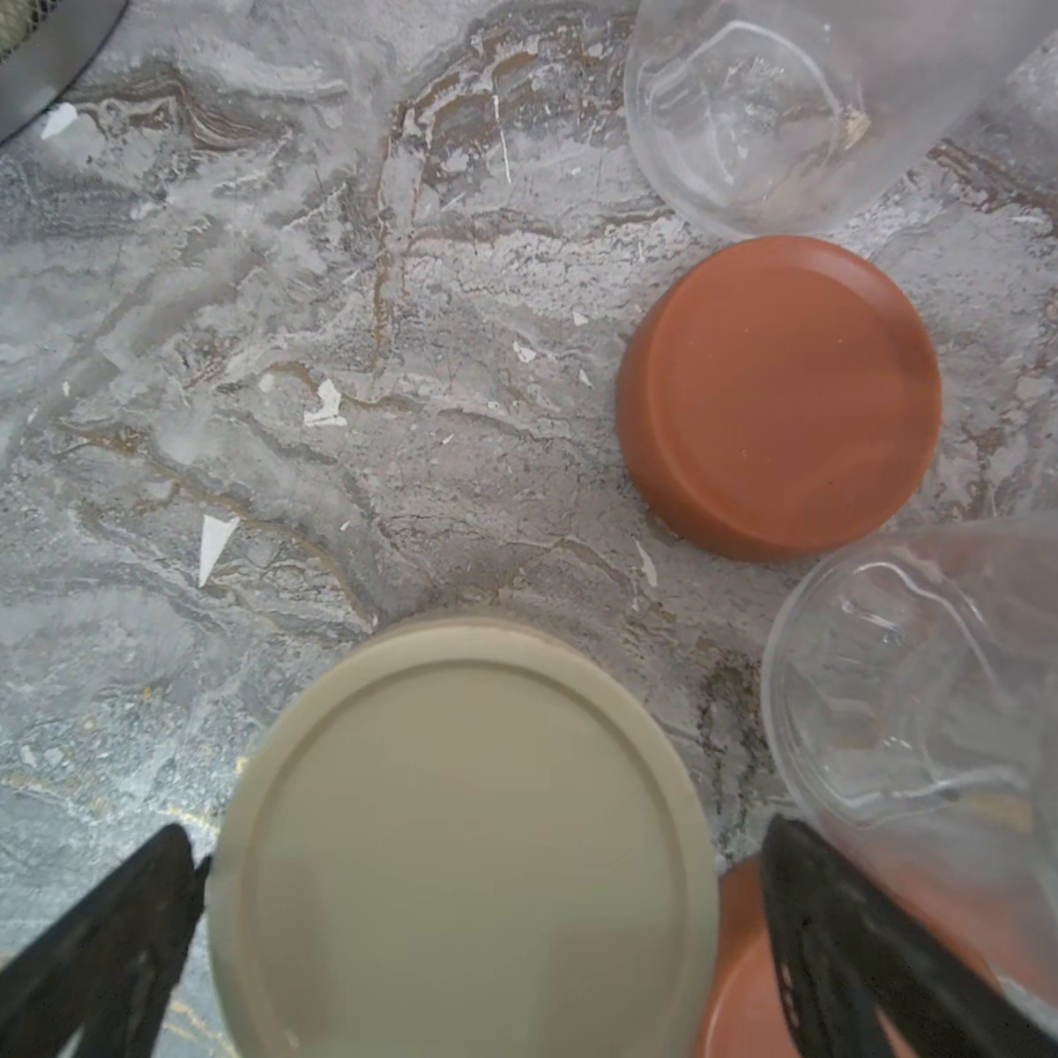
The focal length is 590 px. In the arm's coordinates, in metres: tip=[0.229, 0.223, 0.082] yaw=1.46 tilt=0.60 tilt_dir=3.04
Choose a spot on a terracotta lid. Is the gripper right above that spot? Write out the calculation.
Terracotta lid: pixel (778, 387)
Where the gripper would land: (491, 859)
Gap right in the picture ≈ 0.077 m
Gap up in the picture ≈ 0.094 m
Picture right, in the arm's axes = (cos(yaw), sin(yaw)) = (cos(1.46), sin(1.46)) = (0.111, 0.994)
Picture up, in the arm's axes = (-sin(yaw), cos(yaw)) = (-0.994, 0.111)
Move = gap right × picture right + gap up × picture up = 0.077 × (0.111, 0.994) + 0.094 × (-0.994, 0.111) = (-0.085, 0.087) m
New position = tip + move = (0.229, 0.223) + (-0.085, 0.087) = (0.144, 0.310) m
Distance to move = √((-0.085)² + 0.087²) = 0.122 m
Lined up (within 0.02 m)? 0.122 ≥ 0.02, so no
